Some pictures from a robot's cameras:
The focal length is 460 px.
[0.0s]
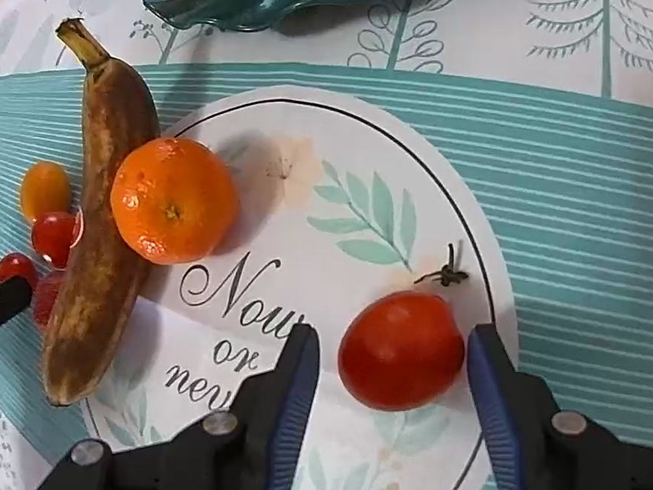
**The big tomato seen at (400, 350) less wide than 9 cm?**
Yes.

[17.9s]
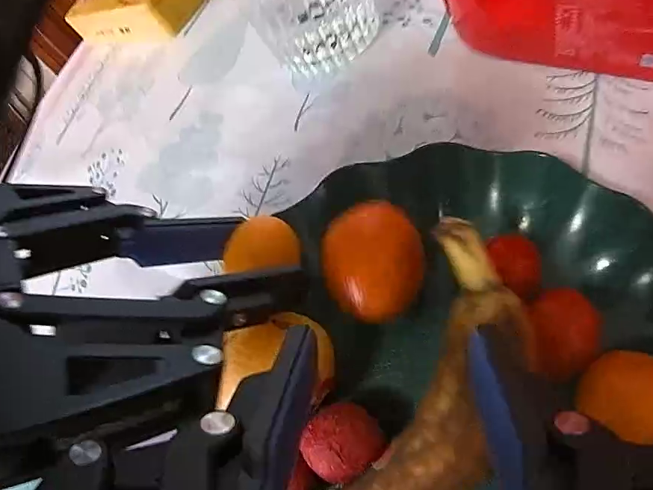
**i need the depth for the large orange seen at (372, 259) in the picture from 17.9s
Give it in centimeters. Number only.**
16.4

